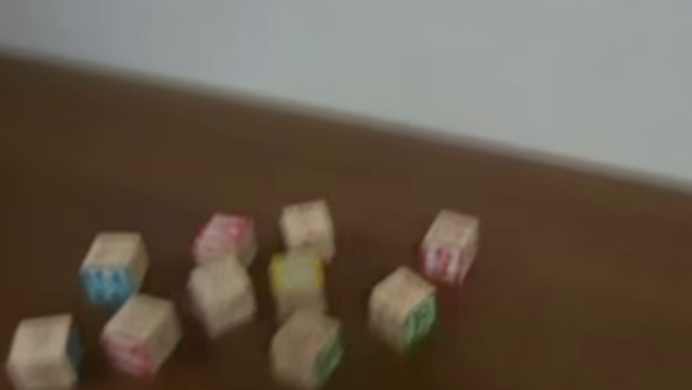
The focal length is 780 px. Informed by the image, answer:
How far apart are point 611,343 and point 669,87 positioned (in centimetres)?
20.8

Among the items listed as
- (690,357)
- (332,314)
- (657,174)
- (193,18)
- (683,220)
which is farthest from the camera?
(193,18)

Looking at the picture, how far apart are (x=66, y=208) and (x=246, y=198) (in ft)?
0.453

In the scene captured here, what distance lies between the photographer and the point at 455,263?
53.2 cm

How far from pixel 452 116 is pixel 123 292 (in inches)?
11.91

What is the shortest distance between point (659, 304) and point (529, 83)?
8.17 inches

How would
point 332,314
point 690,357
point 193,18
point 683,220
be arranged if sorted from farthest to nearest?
point 193,18 > point 683,220 > point 332,314 > point 690,357

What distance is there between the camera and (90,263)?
53.6 cm

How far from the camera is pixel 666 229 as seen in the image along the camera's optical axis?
22.31 inches

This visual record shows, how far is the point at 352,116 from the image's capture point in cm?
71.2

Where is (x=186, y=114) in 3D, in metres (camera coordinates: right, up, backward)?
(-0.141, 0.074, -0.730)

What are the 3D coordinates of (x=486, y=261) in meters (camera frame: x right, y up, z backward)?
(0.102, -0.047, -0.554)

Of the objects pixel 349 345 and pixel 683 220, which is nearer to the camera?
pixel 349 345

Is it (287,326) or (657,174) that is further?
(657,174)

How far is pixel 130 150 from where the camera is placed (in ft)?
2.274

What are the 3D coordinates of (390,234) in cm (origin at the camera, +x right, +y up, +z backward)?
(3.5, -2.9, -58.3)

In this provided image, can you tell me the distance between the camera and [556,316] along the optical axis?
0.508 meters

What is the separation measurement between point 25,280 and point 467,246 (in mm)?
308

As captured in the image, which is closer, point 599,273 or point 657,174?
point 599,273

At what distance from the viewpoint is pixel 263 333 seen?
1.694 feet

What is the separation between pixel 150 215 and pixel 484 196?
0.847 ft

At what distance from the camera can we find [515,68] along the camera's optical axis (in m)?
0.615

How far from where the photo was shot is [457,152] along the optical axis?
26.04 inches
